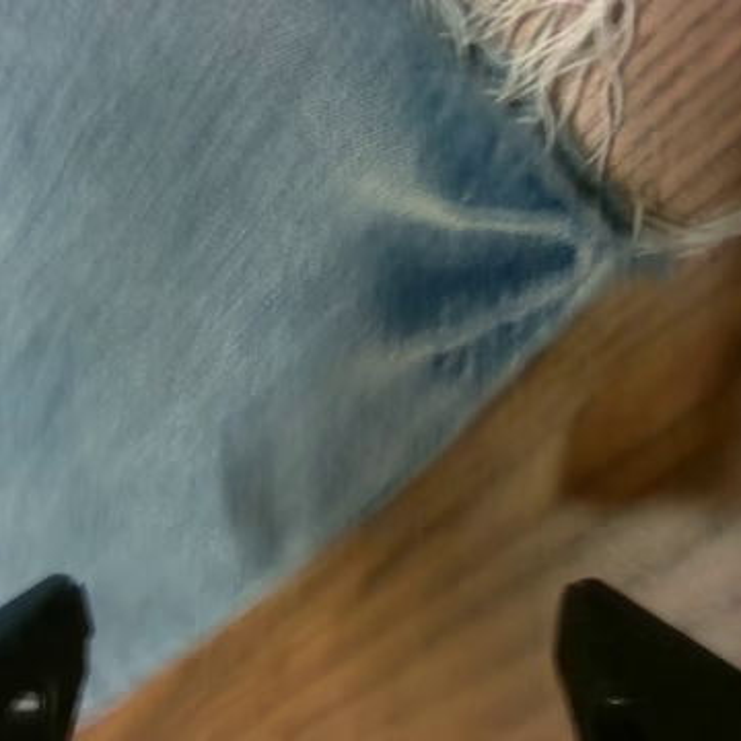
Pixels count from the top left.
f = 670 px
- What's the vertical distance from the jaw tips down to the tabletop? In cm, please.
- 3.4 cm.
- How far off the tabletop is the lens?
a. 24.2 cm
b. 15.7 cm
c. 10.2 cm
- c
